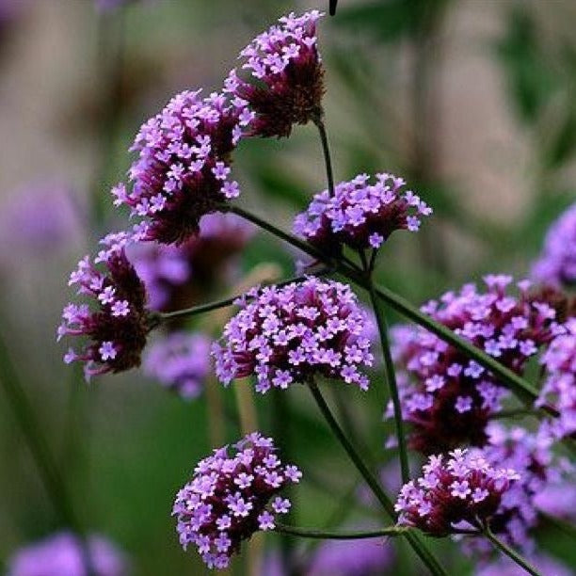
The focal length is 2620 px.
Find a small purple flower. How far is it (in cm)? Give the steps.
Position in the image: (296, 337)
Opposite edges: (213, 348), (365, 326)
Size in the image = sqrt((365 - 213)^2 + (348 - 326)^2) = 154 px
Physical size: about 2.9 cm
Depth = focal length * physical size / size in the image = 2620 * 2.9 / 154 = 49.3 cm
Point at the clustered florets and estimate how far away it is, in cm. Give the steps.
Position in the image: (458, 378)
Opposite edges: (411, 444), (526, 282)
Size in the image = sqrt((526 - 411)^2 + (444 - 282)^2) = 199 px
Physical size: about 4.1 cm
Depth = focal length * physical size / size in the image = 2620 * 4.1 / 199 = 54.0 cm
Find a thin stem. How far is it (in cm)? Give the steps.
Position in the image: (391, 384)
Opposite edges: (370, 279), (408, 480)
Size in the image = sqrt((408 - 370)^2 + (480 - 279)^2) = 205 px
Physical size: about 3.9 cm
Depth = focal length * physical size / size in the image = 2620 * 3.9 / 205 = 49.8 cm
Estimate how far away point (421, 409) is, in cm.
54.5
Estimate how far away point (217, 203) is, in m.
0.50
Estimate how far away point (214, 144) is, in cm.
50.4
